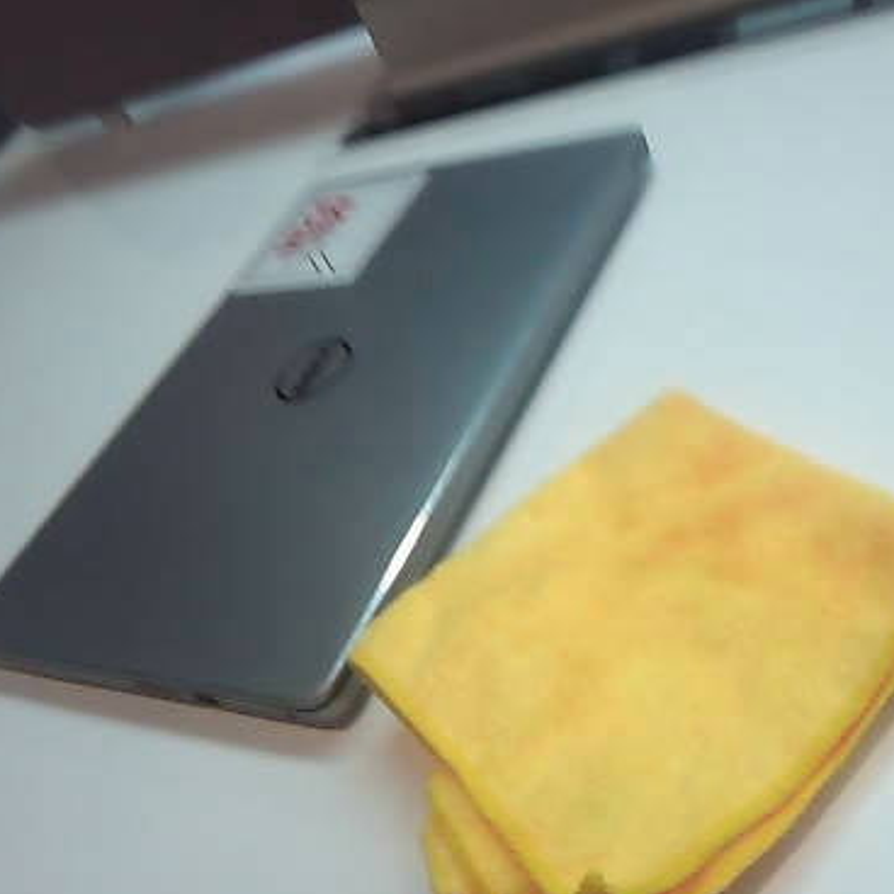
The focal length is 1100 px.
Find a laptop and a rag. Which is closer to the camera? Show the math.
Laptop: pixel (329, 426), depth ≈ 47.3 cm
Rag: pixel (679, 644), depth ≈ 32.4 cm
Compare the depths: 32.4 < 47.3
Answer: rag
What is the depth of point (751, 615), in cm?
32.0
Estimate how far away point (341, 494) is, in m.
0.436
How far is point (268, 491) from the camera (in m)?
0.460
